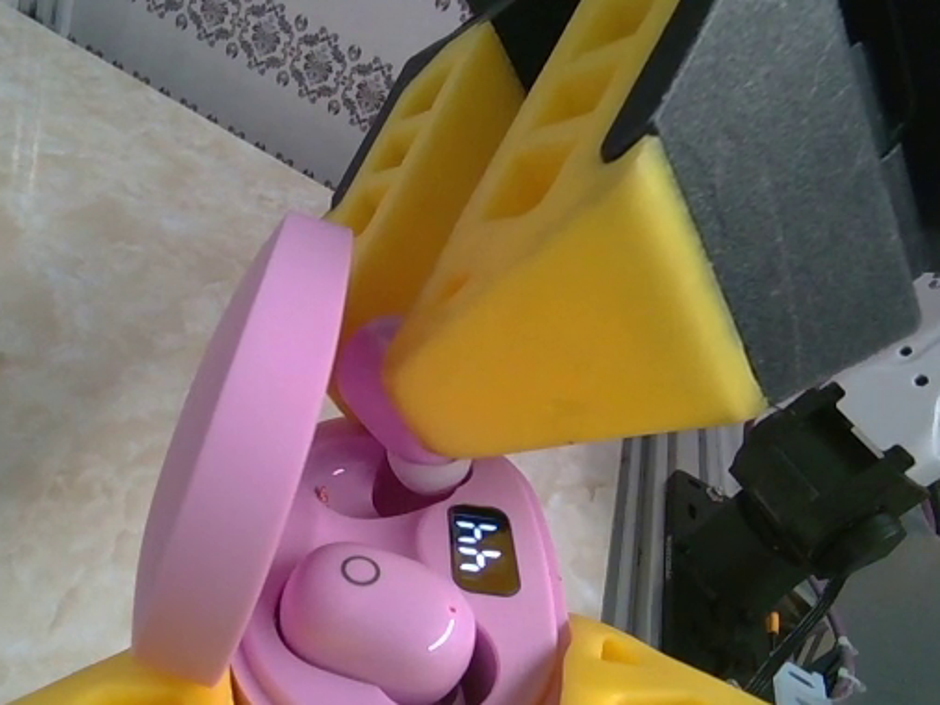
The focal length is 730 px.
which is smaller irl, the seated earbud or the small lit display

The small lit display.

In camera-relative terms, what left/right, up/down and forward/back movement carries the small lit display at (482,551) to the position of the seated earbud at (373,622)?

Left by 1.3 cm; down by 0.3 cm; back by 1.7 cm.

